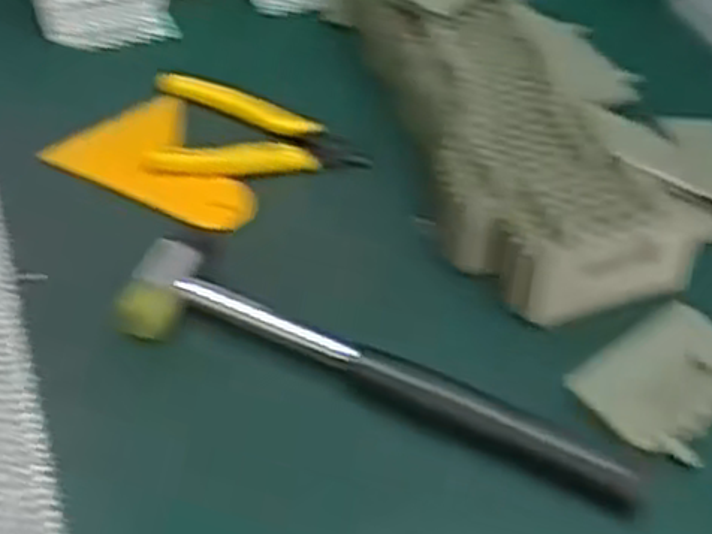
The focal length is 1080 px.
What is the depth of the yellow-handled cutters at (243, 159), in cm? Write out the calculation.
Edge pixels: (156, 78), (370, 165)
Real span parallel to the image plane ≈ 13.0 cm
Span in pixels = √((370 - 156)² + (165 - 78)²) = 231 px
Depth = focal length × real span / span in pixels = 1080 × 13.0 / 231 = 60.8 cm
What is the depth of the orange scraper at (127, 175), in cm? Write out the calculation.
Edge pixels: (62, 140), (250, 221)
Real span parallel to the image plane ≈ 11.0 cm
Span in pixels = √((250 - 62)² + (221 - 140)²) = 205 px
Depth = focal length × real span / span in pixels = 1080 × 11.0 / 205 = 58.0 cm
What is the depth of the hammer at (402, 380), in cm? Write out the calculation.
Edge pixels: (121, 295), (640, 478)
Real span parallel to the image plane ≈ 24.9 cm
Span in pixels = √((640 - 121)² + (478 - 295)²) = 550 px
Depth = focal length × real span / span in pixels = 1080 × 24.9 / 550 = 48.9 cm
